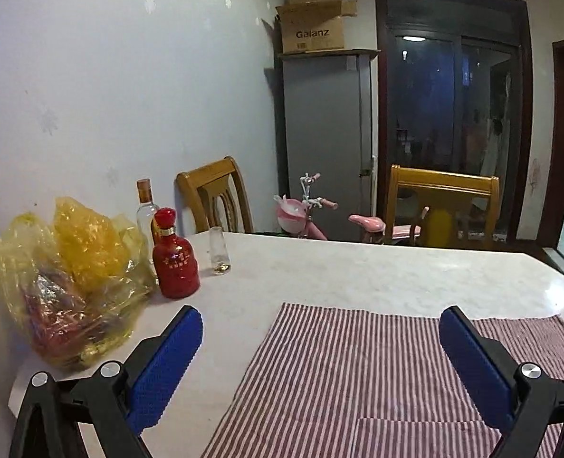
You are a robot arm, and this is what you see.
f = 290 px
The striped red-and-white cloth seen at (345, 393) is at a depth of 370 mm.
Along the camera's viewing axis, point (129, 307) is 520 mm out.
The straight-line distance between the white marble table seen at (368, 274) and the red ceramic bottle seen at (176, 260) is 440 mm.
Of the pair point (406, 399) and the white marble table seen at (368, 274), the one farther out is the white marble table seen at (368, 274).
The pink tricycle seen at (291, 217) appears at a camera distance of 1641 mm.
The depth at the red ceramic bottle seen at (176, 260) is 603 mm.
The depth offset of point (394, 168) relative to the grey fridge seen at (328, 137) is -881 mm.
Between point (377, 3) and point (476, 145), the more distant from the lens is point (476, 145).
